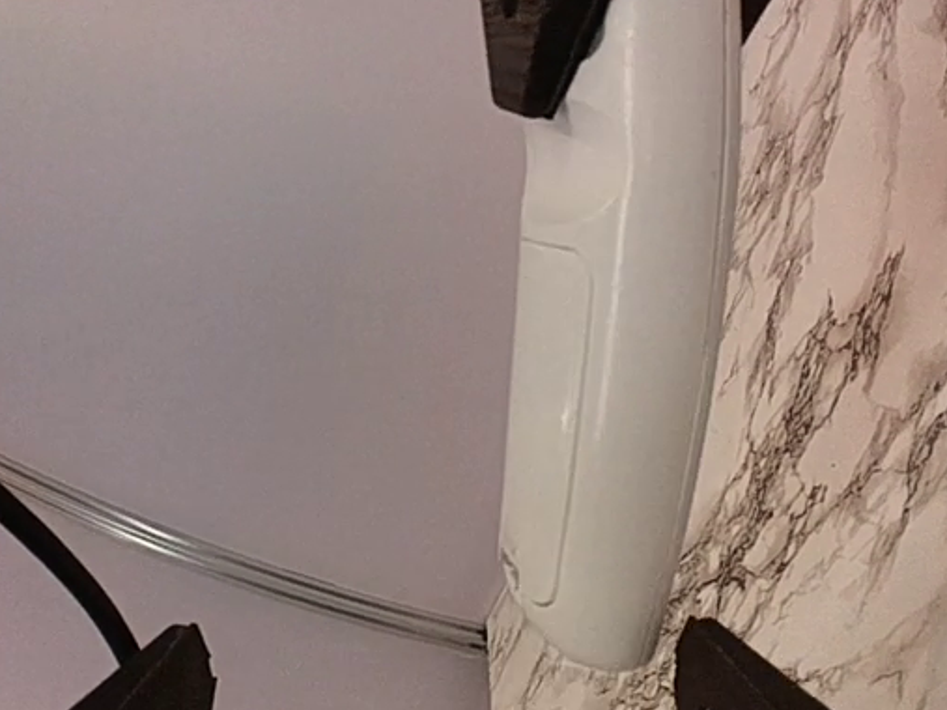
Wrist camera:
Input: Lateral shift needed to align the end effector with the remote control near (x=619, y=307)?
[A] 2.3 cm left
[B] 2.3 cm right
Output: B
Input: How far forward must the end effector still travel before its fingertips come level with the remote control near (x=619, y=307) in centimetres?
Output: 1.1 cm
